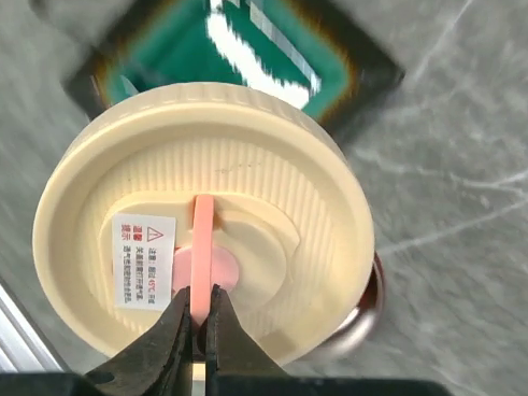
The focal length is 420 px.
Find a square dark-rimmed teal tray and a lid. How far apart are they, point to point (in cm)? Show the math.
Square dark-rimmed teal tray: pixel (285, 42), depth: about 33.5 cm
Lid: pixel (294, 220), depth: about 13.8 cm
Gap across the image: about 15.5 cm
Depth gap = 33.5 - 13.8 = 19.7 cm
Straight-line distance = sqrt(gap across the image^2 + depth gap^2) = sqrt(15.5^2 + 19.7^2) = 25.1 cm
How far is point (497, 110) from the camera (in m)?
0.313
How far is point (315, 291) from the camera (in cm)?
15.3
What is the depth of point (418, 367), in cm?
34.2
